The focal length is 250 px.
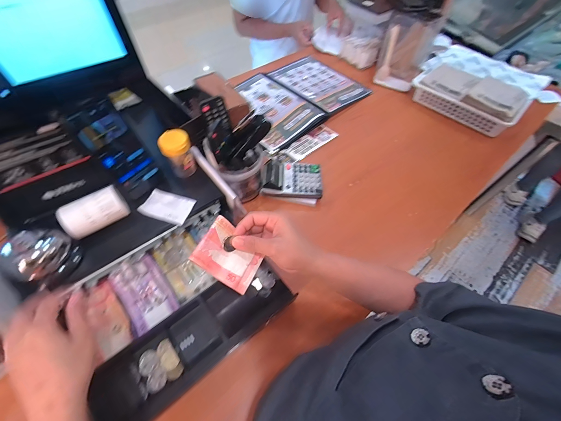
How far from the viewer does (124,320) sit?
40.1 centimetres

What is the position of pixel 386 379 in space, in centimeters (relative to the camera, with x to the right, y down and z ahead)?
(8.8, 14.1, 20.8)

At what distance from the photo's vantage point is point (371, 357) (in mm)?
239

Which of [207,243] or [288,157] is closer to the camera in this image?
[207,243]

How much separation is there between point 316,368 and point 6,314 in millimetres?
415

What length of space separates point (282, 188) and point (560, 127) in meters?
1.179

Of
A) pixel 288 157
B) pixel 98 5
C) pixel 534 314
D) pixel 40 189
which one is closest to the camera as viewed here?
pixel 534 314

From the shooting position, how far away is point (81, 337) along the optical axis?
27.2cm

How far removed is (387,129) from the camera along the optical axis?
0.998 meters

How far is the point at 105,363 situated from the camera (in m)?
0.353

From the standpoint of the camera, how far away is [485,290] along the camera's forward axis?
1.426m

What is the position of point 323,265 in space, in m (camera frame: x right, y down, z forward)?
(0.057, 0.073, 0.328)

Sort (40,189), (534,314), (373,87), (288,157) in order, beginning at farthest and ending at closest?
(373,87) → (288,157) → (40,189) → (534,314)

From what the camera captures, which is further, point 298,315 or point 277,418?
point 298,315

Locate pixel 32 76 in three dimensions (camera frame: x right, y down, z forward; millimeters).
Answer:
(-296, -160, 297)

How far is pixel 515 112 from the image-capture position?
2.264 feet

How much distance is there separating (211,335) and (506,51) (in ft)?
4.792

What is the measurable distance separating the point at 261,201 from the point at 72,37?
393 millimetres

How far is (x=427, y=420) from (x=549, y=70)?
1484 mm

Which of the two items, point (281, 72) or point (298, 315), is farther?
point (281, 72)

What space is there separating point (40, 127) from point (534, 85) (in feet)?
4.775

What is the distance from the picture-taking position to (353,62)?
892 millimetres

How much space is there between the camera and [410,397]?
18.5cm
